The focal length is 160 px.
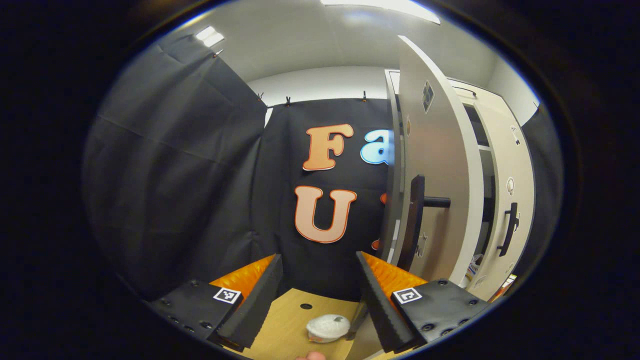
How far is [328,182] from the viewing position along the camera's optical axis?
842 millimetres

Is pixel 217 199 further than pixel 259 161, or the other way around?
pixel 259 161

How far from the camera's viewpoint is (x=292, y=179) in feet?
2.984

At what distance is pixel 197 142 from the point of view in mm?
494

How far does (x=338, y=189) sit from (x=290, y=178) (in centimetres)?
29.1

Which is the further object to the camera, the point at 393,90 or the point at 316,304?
the point at 316,304

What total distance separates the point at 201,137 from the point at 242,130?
29.8cm

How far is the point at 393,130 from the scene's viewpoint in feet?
1.153

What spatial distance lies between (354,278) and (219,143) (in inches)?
41.10

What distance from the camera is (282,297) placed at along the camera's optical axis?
0.667 m

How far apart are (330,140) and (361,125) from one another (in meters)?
0.206

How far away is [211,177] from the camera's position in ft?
1.926

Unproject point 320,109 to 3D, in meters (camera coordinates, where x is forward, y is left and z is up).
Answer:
(0.952, -0.008, 0.550)

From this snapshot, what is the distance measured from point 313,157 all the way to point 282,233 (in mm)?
532

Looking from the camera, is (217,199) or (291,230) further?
(291,230)

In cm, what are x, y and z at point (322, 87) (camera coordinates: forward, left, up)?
(111.3, -2.2, 91.1)

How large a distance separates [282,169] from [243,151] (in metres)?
0.268

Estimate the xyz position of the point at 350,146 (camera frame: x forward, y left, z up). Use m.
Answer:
(0.840, -0.170, 0.231)

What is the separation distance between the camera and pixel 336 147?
0.861 metres

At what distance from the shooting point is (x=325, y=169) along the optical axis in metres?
0.858

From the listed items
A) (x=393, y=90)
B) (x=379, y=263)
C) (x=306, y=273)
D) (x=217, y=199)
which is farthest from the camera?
(x=306, y=273)

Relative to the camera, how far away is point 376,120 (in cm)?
83.5

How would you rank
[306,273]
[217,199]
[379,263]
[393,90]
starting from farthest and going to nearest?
[306,273] > [217,199] > [393,90] > [379,263]
